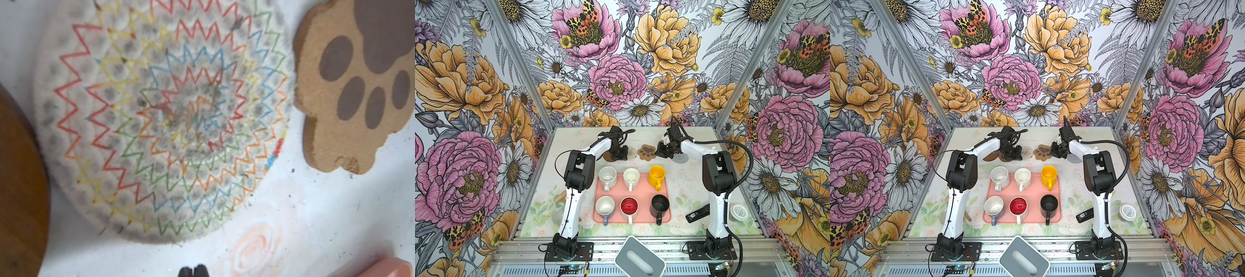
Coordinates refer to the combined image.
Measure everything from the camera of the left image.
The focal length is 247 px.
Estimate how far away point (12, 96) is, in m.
0.07
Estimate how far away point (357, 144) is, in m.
0.15
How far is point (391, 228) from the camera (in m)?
0.21
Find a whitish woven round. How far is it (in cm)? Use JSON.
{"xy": [163, 97], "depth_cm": 8.7}
